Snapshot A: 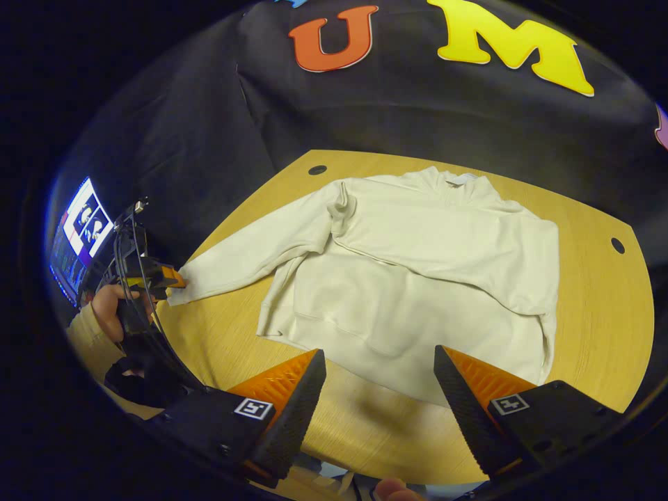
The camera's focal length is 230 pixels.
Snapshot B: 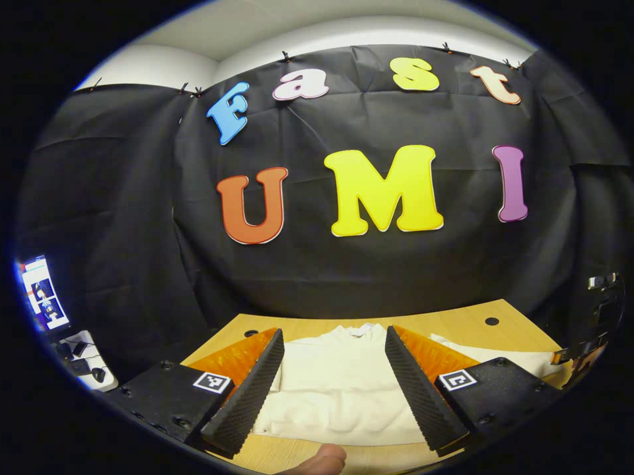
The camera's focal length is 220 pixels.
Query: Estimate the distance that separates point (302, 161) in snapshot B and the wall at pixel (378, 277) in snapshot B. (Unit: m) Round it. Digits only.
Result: 0.49
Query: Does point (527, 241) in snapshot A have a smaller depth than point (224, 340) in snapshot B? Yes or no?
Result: yes
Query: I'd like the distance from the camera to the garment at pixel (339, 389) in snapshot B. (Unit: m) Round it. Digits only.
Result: 0.34
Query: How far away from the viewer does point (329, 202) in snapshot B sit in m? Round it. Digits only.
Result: 0.64
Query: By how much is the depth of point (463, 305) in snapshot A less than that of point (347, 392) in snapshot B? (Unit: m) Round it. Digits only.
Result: 0.08
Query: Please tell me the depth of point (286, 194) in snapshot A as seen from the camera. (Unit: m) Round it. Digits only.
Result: 0.57
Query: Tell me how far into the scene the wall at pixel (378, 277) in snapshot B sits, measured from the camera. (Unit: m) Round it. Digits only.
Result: 0.63
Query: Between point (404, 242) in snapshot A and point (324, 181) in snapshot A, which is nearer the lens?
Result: point (404, 242) in snapshot A
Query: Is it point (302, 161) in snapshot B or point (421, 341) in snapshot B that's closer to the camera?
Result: point (421, 341) in snapshot B
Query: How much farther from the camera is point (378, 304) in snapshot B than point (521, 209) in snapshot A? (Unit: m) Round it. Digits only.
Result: 0.31
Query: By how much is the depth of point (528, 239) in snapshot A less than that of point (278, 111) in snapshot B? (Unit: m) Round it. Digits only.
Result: 0.37
